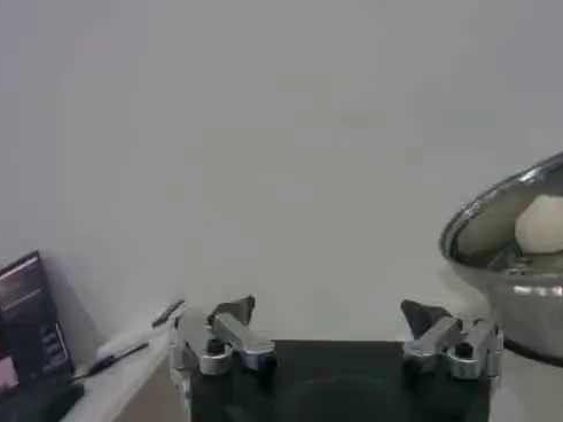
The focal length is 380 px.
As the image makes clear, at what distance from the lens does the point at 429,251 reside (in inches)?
25.97

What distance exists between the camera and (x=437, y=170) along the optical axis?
62.6 centimetres

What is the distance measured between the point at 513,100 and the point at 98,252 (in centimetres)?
80.1

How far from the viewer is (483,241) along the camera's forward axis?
422 millimetres

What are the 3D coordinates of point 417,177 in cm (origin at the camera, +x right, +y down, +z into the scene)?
(23.6, -5.8, 63.5)

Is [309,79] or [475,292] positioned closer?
[475,292]

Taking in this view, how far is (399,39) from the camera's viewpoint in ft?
1.954

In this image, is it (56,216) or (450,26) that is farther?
(56,216)

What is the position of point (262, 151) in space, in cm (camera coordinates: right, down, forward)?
(-3.3, -10.6, 68.2)

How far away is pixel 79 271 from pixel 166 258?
0.186 m

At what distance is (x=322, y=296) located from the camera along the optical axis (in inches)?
28.09

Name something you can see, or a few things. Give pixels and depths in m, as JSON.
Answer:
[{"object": "screen", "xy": [4, 331], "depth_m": 0.786}]

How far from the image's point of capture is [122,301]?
0.783 m

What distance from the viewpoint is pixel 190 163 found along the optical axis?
71.1 cm

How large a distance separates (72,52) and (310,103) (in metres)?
0.444

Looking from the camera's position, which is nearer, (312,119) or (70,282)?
(312,119)

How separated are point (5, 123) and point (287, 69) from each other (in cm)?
55.4

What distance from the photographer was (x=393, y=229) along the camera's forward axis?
26.13 inches
